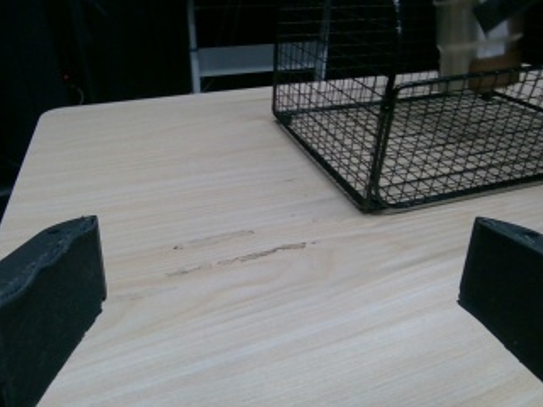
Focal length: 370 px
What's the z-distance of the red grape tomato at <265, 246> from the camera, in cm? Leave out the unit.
Not in frame.
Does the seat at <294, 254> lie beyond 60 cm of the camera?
Not in view.
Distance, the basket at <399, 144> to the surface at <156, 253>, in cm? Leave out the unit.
26.9
